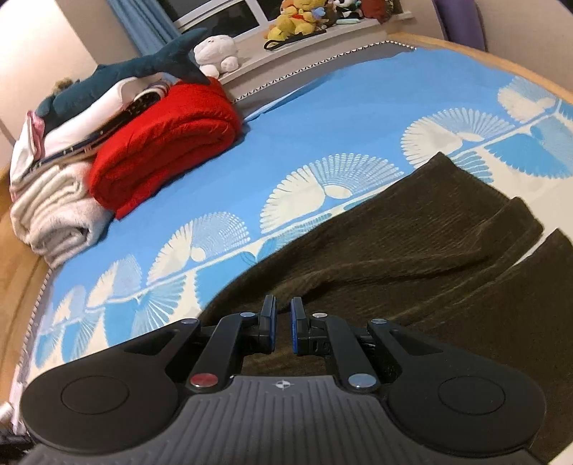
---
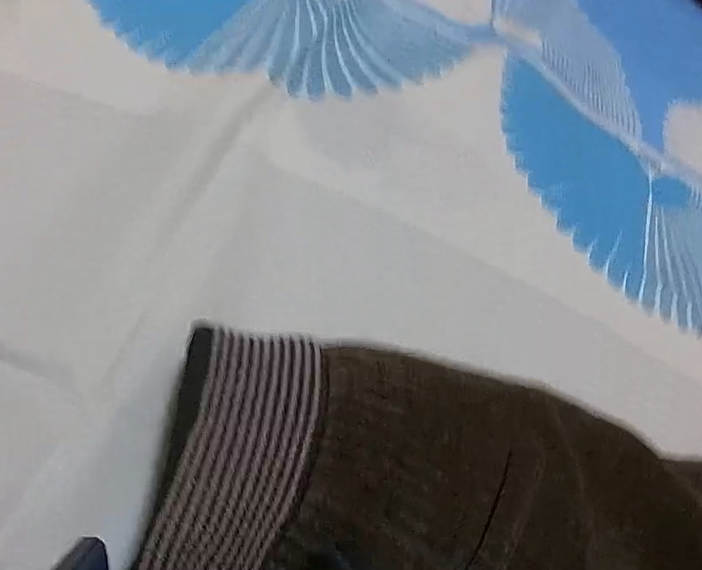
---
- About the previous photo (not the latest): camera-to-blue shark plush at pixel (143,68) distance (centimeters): 71
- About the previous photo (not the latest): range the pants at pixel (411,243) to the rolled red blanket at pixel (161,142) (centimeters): 72
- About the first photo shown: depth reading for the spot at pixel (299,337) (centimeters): 9
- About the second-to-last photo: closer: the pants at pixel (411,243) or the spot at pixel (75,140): pants at pixel (411,243)
